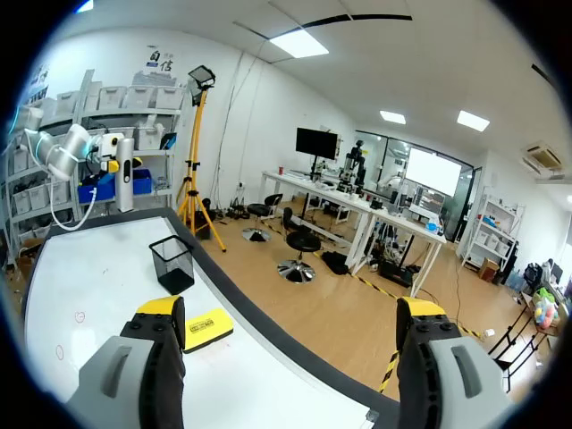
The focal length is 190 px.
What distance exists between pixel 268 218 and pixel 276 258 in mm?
1157

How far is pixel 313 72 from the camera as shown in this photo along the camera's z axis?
2713 mm

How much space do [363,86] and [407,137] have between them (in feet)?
8.706

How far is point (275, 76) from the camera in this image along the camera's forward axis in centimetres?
266.5

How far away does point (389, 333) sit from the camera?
115.1cm

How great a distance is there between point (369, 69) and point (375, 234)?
2578mm

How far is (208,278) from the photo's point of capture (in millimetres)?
412

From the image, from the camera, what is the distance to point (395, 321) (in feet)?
4.210

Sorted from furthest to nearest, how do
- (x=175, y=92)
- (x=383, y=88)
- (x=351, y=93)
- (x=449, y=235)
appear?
1. (x=449, y=235)
2. (x=351, y=93)
3. (x=383, y=88)
4. (x=175, y=92)

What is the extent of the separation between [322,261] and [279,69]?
10.849 feet

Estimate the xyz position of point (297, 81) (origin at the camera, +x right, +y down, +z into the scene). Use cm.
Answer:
(12.8, -273.6, 304.8)

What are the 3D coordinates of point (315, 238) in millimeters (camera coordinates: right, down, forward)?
(223, 179, 1718)

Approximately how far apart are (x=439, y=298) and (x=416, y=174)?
150.3 centimetres

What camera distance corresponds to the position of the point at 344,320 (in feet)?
4.227

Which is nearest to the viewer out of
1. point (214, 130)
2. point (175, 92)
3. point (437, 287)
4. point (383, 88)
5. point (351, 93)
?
point (175, 92)

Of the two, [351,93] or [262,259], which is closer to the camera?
[262,259]

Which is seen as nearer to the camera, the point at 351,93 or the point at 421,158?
the point at 421,158

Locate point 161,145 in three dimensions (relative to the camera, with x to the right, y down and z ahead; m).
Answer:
(-1.362, -0.773, 1.532)

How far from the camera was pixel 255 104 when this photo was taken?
8.642 ft

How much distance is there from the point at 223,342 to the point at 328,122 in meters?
4.839

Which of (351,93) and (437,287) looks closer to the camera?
(437,287)

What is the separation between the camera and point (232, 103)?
2350mm

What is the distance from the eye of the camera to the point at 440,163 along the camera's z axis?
1418mm
